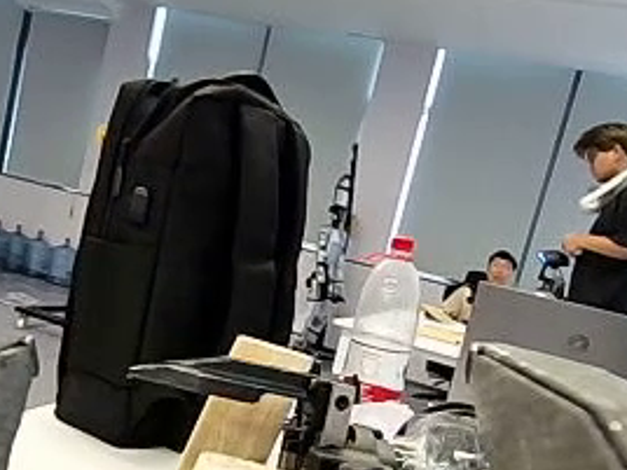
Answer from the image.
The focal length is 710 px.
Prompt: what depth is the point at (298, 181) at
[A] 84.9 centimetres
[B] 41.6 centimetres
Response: A

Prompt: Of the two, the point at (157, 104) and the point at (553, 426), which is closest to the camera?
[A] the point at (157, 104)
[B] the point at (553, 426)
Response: B

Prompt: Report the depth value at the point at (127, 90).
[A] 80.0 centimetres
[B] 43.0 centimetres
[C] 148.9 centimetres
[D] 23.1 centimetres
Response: A

